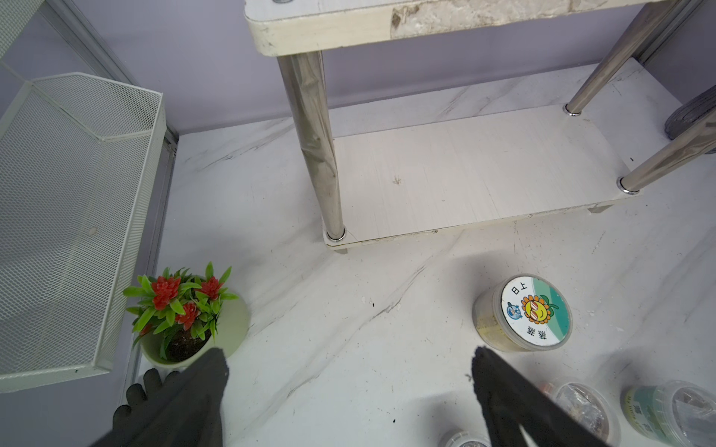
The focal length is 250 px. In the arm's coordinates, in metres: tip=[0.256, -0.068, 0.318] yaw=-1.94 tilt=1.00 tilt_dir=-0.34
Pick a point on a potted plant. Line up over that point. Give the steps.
Potted plant: at (177, 309)
Going straight down, the gripper lands at: (363, 372)
Offset right in the image ≈ -0.175 m
Offset up in the image ≈ 0.048 m
Image right, in the arm's axes = (cos(yaw), sin(yaw)) = (cos(-1.94), sin(-1.94)) = (-0.361, -0.933)
Image up, in the arm's axes = (-sin(yaw), cos(yaw)) = (0.933, -0.361)
Move = offset right × image right + offset up × image up = -0.175 × (-0.361, -0.933) + 0.048 × (0.933, -0.361) = (0.108, 0.146) m
New position = tip + move = (0.256, -0.068) + (0.108, 0.146) = (0.364, 0.078) m
Length of the move = √(0.108² + 0.146²) = 0.182 m
Lined up to begin with (within 0.02 m)? 0.182 ≥ 0.02, so no
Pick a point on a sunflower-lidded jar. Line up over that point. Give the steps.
Sunflower-lidded jar: at (520, 312)
Going straight down, the gripper lands at: (363, 372)
Offset right in the image ≈ 0.190 m
Offset up in the image ≈ 0.057 m
Image right, in the arm's axes = (cos(yaw), sin(yaw)) = (cos(-1.94), sin(-1.94)) = (-0.361, -0.933)
Image up, in the arm's axes = (-sin(yaw), cos(yaw)) = (0.933, -0.361)
Move = offset right × image right + offset up × image up = 0.190 × (-0.361, -0.933) + 0.057 × (0.933, -0.361) = (-0.015, -0.198) m
New position = tip + move = (0.256, -0.068) + (-0.015, -0.198) = (0.241, -0.266) m
Length of the move = √((-0.015)² + (-0.198)²) = 0.199 m
Lined up to begin with (within 0.02 m)? 0.199 ≥ 0.02, so no
